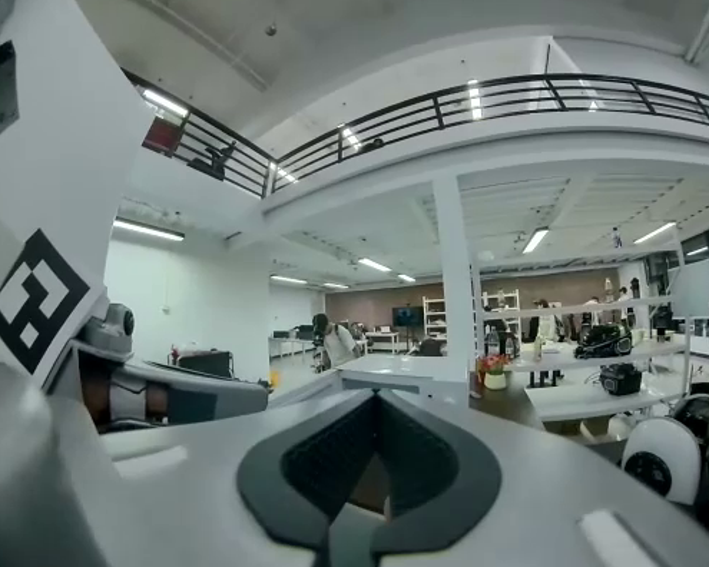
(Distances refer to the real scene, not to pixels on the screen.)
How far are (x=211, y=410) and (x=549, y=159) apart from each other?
217.6cm

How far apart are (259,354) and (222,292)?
4.511ft

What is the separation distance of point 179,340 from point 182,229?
168.3 cm

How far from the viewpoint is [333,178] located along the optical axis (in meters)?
2.141

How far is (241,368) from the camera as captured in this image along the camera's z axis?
3.588m

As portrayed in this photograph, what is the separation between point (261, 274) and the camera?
430.4 centimetres

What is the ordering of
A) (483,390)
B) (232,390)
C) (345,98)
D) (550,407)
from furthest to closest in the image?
1. (345,98)
2. (550,407)
3. (483,390)
4. (232,390)

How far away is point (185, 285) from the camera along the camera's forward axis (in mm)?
2957

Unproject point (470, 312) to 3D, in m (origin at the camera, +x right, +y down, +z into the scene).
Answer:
(0.834, 0.211, 1.416)

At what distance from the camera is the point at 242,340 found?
3.732 metres

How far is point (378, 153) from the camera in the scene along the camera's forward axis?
188.2 centimetres

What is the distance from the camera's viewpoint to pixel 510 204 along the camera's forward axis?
7.648 feet

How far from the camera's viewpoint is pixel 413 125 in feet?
6.694

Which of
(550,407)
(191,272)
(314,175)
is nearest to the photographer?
(550,407)

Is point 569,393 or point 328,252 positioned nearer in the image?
point 569,393

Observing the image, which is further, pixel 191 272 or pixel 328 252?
pixel 328 252

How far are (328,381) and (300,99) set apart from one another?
426.5 cm

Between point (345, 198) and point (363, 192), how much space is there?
200 millimetres

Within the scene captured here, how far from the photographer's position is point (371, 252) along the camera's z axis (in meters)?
4.697

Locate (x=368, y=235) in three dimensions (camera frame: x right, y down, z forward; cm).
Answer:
(24.0, -83.1, 368.2)

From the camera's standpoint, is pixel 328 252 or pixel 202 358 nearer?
pixel 202 358

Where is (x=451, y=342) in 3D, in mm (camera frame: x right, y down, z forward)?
(714, 441, 1461)

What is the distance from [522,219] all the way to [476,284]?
230.2cm
